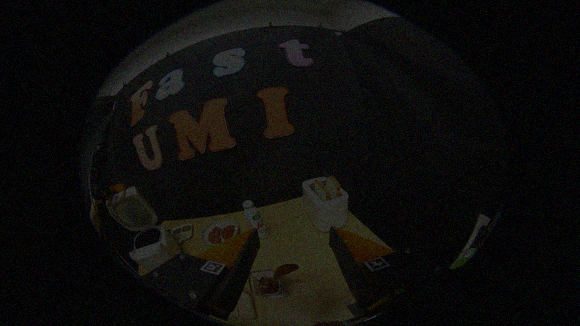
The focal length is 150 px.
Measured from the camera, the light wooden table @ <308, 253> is 408 millimeters away.
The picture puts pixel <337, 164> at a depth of 853 millimeters.
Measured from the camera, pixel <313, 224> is 558 millimeters away.
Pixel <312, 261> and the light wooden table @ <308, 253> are 40 millimeters apart.
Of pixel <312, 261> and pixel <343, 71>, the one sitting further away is pixel <343, 71>.
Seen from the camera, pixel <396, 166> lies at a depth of 652 millimeters.
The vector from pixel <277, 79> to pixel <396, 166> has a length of 833 millimeters.
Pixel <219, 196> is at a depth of 769 millimeters.
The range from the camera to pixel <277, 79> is 637 millimeters.
